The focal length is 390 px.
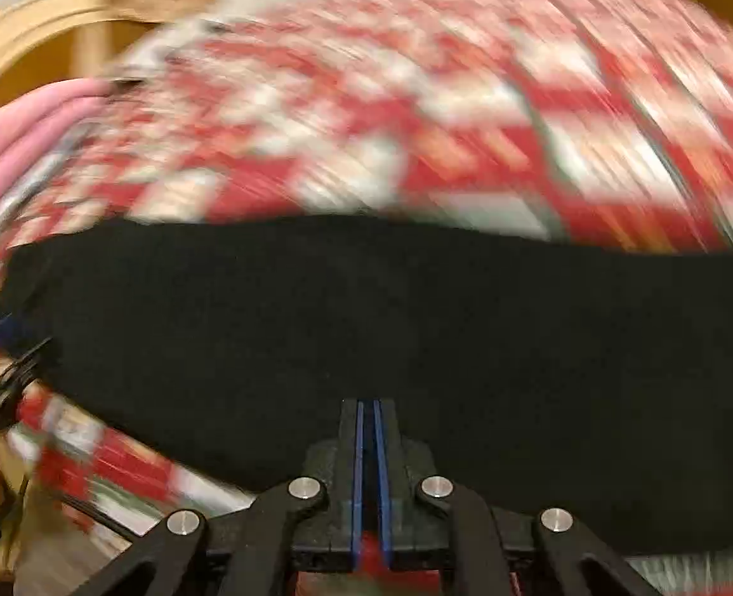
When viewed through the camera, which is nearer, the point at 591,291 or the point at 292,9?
the point at 591,291

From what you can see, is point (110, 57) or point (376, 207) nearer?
point (376, 207)

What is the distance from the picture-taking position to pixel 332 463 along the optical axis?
0.088 m

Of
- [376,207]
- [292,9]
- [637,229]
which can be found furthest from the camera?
[292,9]

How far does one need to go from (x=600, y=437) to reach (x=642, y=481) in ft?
0.081

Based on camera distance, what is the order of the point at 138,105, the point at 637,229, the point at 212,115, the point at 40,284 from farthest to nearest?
the point at 138,105 > the point at 212,115 > the point at 40,284 > the point at 637,229

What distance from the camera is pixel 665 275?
0.140 metres

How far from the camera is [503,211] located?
7.71 inches

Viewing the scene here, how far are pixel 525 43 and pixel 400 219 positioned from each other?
1.130 feet

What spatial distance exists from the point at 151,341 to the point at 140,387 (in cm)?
3.0

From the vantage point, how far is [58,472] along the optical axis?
7.59 inches

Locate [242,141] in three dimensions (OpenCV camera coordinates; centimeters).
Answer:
(-12.7, -16.3, 36.7)

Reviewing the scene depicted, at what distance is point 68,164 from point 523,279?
86.9 centimetres

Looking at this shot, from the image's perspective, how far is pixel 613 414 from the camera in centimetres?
11.9

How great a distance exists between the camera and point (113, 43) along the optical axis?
1.007 meters

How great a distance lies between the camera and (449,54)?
1.253 feet

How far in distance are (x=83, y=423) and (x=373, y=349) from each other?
0.703 ft

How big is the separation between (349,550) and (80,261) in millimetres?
365

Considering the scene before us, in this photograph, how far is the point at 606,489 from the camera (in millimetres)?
105

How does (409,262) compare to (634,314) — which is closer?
(634,314)

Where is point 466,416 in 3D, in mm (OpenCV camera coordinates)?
(38, 44, 138)

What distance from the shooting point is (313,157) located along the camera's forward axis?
1.004 ft

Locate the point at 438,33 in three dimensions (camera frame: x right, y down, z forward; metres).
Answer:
(0.100, -0.366, 0.443)
